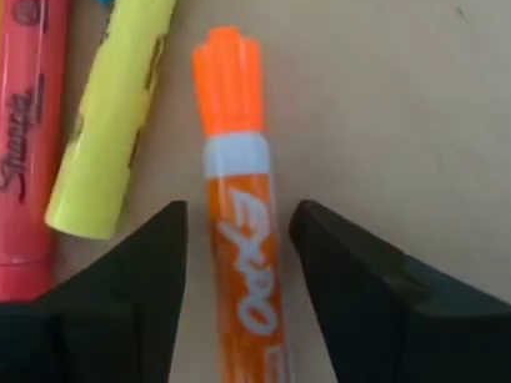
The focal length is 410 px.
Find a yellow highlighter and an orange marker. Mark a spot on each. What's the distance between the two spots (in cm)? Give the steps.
Yellow highlighter: at (120, 82), depth ≈ 10.1 cm
Orange marker: at (243, 245), depth ≈ 9.6 cm
Offset in the image plane ≈ 4.9 cm
Depth offset = 10.1 − 9.6 = 0.5 cm
Straight-line distance = √(offset in the image plane² + depth offset²) = √(4.9² + 0.5²) = 4.9 cm
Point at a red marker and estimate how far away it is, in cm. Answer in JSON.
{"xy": [24, 121], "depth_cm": 10.3}
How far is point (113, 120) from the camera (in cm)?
10.1
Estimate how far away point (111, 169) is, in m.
0.101
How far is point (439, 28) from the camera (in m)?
0.103
